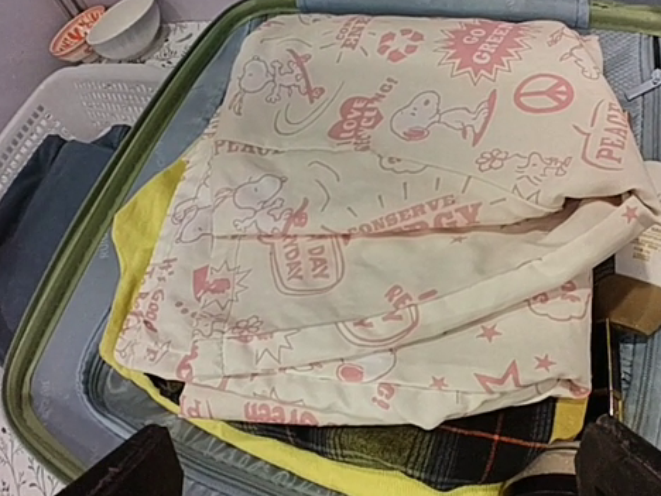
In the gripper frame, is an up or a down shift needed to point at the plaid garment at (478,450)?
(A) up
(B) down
B
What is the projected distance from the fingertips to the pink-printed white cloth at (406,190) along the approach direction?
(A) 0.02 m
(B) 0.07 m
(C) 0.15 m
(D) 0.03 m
C
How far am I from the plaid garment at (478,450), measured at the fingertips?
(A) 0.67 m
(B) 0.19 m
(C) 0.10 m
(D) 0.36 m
C
